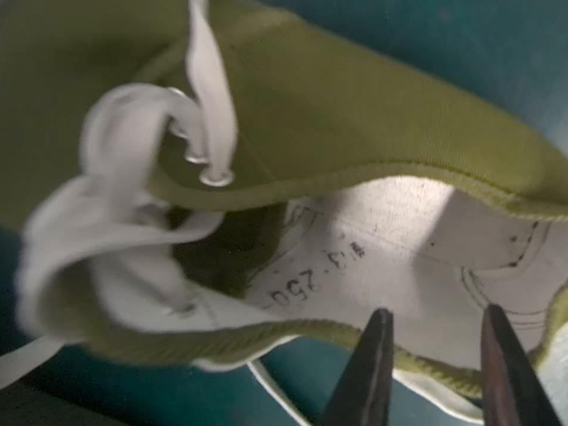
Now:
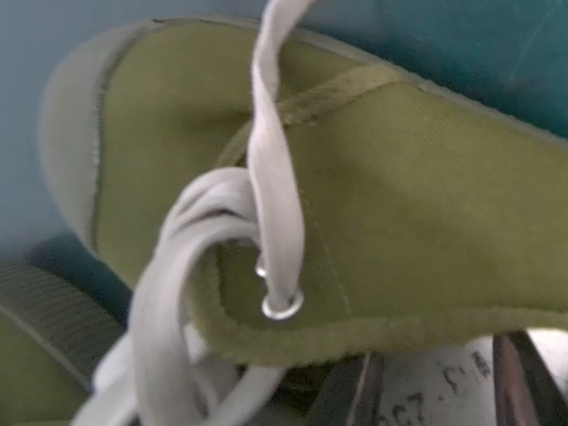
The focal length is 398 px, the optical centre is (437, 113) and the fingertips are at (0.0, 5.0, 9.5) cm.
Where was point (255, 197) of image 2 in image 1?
[197, 94]
